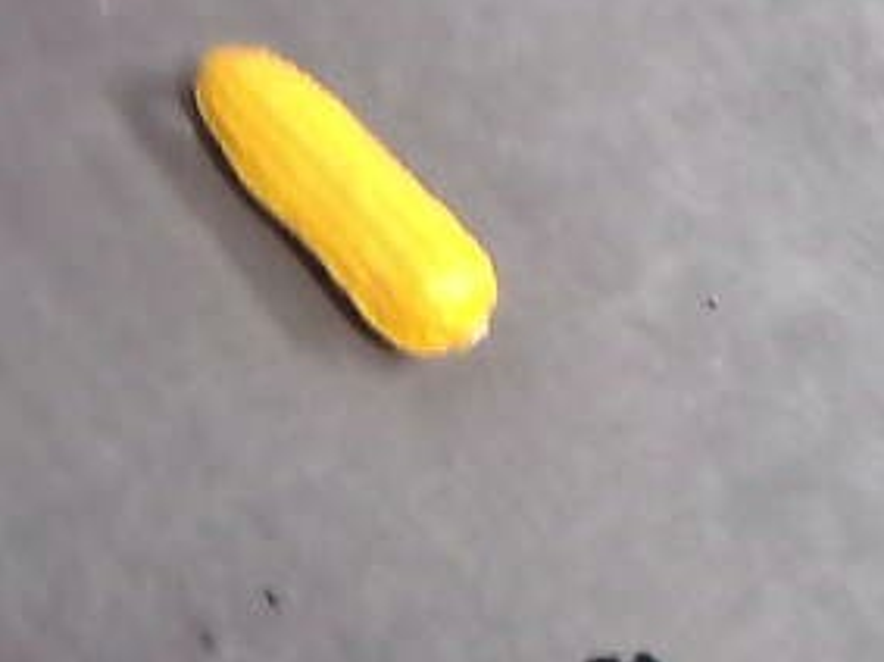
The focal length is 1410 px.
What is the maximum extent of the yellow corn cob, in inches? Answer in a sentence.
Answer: The estimated length of the yellow corn cob is 5.7 inches.
